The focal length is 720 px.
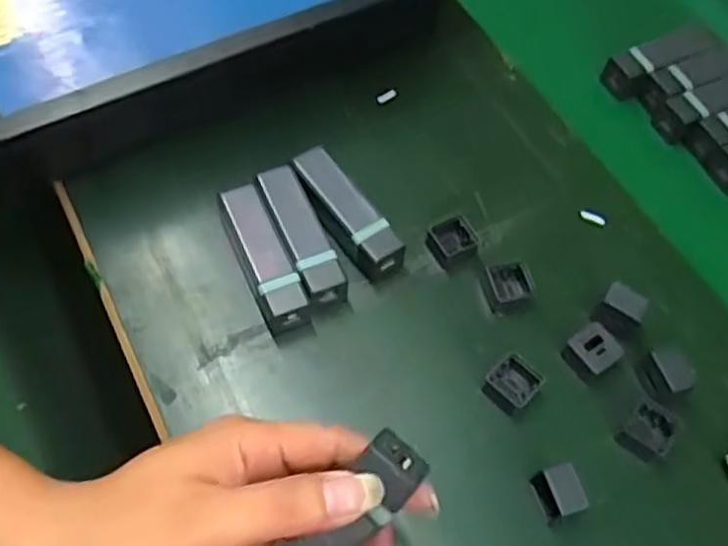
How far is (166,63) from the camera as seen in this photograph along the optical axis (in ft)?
1.360

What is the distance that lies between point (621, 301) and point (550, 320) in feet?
0.135

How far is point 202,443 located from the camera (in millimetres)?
286

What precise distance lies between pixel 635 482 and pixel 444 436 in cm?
10.2

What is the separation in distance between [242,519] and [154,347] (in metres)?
0.171

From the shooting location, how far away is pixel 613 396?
1.329ft

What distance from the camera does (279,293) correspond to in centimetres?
40.6

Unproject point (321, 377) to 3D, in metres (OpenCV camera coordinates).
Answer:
(-0.025, 0.061, 0.413)

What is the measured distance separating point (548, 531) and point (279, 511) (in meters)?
0.174

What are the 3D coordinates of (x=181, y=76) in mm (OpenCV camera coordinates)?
(-107, -116, 418)

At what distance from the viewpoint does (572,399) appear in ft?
1.330

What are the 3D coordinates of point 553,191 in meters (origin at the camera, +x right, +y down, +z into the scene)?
(0.127, -0.055, 0.488)

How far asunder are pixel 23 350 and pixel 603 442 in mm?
1319

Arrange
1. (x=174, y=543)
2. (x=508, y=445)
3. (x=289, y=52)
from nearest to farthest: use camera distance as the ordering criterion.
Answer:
(x=174, y=543), (x=508, y=445), (x=289, y=52)

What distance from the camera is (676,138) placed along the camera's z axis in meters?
0.532

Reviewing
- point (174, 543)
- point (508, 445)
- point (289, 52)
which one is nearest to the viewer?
point (174, 543)

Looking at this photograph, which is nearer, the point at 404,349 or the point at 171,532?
the point at 171,532

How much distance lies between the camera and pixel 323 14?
1.466 feet

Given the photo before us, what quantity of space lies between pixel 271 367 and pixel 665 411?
220 mm

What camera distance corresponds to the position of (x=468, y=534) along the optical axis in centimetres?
37.8

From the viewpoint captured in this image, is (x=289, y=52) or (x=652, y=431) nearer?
(x=652, y=431)

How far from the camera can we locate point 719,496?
388 mm

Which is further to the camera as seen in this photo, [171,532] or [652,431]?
[652,431]
